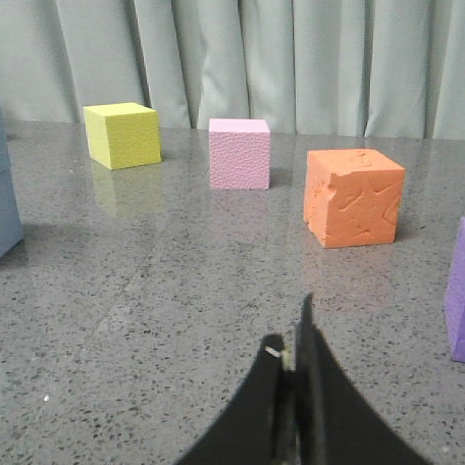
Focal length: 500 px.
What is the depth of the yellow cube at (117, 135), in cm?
57.9
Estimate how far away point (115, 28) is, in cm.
70.6
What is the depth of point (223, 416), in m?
0.080
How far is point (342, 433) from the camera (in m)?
0.074
